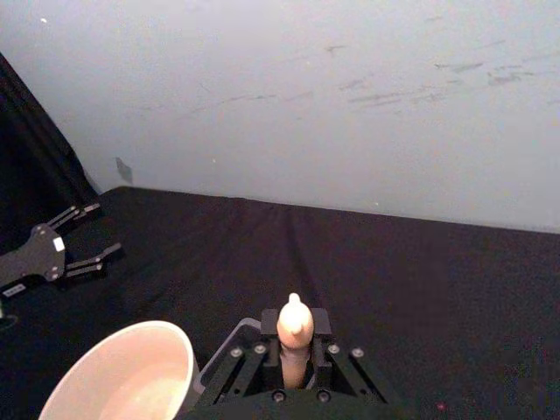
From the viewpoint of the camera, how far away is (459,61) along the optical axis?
1.022ft

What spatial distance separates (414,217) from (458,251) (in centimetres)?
8.4

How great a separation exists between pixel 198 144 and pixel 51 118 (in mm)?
514

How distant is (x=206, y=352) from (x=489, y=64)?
1.264ft

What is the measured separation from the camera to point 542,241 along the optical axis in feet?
1.130

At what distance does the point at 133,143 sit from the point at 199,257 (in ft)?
1.156

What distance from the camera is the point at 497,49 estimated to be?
0.291 meters

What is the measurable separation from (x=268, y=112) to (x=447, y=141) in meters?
0.230

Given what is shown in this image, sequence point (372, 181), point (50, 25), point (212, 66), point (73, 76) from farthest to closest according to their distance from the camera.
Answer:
point (73, 76), point (50, 25), point (212, 66), point (372, 181)

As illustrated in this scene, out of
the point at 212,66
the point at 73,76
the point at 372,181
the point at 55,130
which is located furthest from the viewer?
the point at 55,130

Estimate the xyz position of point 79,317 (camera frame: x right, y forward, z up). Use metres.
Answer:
(-0.278, 0.477, -0.149)

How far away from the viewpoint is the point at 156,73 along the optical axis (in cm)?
54.7

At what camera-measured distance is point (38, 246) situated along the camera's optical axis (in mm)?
373

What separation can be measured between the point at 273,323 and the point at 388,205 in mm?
345

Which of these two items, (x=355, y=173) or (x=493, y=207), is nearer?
(x=493, y=207)

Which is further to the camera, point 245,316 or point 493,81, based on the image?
point 245,316

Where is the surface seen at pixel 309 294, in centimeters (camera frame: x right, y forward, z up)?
(3.4, 38.3, -9.3)

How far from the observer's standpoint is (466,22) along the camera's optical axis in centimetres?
29.1

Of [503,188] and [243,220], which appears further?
[243,220]

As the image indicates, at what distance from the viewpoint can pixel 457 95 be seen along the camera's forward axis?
33.0cm

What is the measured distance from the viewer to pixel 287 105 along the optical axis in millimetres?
447

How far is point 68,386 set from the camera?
0.293 metres

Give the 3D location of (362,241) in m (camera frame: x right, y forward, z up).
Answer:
(0.104, 0.425, -0.039)
